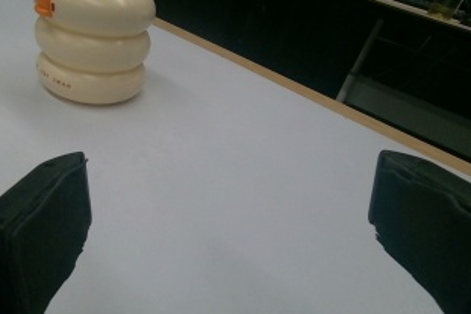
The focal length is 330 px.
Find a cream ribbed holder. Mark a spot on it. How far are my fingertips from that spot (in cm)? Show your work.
Where the fingertips would meet: pixel (226, 164), depth ≈ 11.2 cm
Cream ribbed holder: pixel (93, 23), depth ≈ 26.1 cm
Ahead = object depth - fingertip depth = 26.1 - 11.2 = 14.9 cm
Right of the fingertips ≈ -9.4 cm
Down from the fingertips ≈ -10.3 cm
Straight-line distance = √(ahead² + right² + down²) = √(14.9² + (-9.4)² + (-10.3)²) = 20.4 cm
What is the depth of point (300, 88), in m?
0.519
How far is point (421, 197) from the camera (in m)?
0.074
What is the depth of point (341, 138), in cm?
37.3
